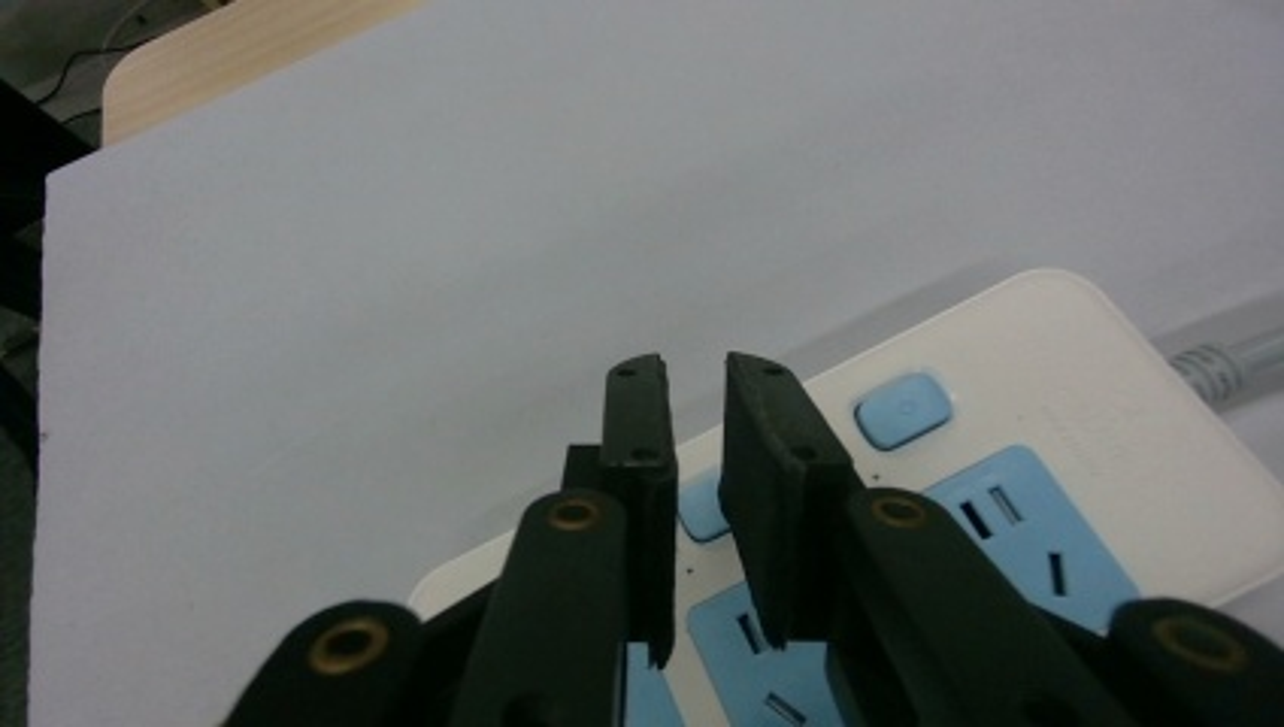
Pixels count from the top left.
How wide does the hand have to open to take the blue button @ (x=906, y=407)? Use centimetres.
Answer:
1.1 centimetres
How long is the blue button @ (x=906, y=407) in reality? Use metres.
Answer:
0.019 metres
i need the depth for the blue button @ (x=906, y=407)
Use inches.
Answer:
5.3 inches
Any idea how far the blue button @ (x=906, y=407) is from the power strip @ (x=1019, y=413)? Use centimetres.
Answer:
2.2 centimetres
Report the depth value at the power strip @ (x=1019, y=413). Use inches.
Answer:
5.2 inches
